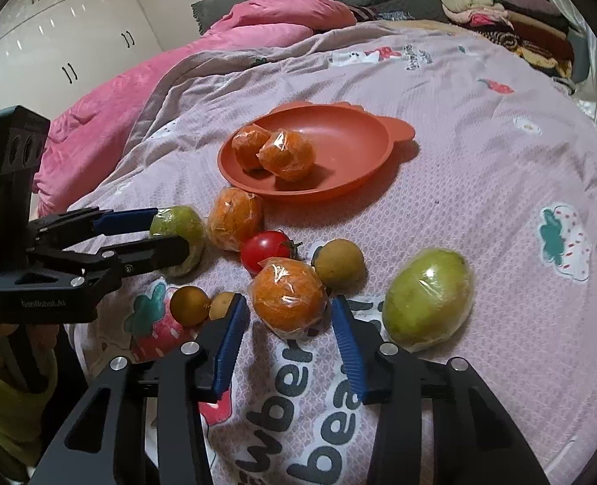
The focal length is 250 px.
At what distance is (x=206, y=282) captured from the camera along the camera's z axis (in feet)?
0.522

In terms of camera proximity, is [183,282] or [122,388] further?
[183,282]

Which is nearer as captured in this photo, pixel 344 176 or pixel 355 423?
pixel 355 423

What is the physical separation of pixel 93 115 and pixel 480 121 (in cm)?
63.8

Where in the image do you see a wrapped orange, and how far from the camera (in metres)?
(287, 297), 0.112 metres

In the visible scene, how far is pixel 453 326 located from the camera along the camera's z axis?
84mm

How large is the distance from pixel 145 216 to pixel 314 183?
5.43 inches

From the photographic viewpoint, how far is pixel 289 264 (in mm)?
121

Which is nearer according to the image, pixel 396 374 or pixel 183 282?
pixel 396 374

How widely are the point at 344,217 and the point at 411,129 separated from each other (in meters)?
0.098

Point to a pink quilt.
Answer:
(260, 19)

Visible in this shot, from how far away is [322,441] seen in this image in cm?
8.5

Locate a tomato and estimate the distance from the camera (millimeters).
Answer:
[265,249], 142 millimeters

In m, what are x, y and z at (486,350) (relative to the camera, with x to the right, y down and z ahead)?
(0.089, 0.051, 0.082)

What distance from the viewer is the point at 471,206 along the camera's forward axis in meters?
0.123

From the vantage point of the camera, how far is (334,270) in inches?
4.79

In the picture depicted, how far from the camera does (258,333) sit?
0.128 metres

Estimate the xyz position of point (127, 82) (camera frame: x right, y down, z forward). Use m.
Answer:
(-0.364, -0.346, 0.351)

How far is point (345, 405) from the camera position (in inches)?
3.77
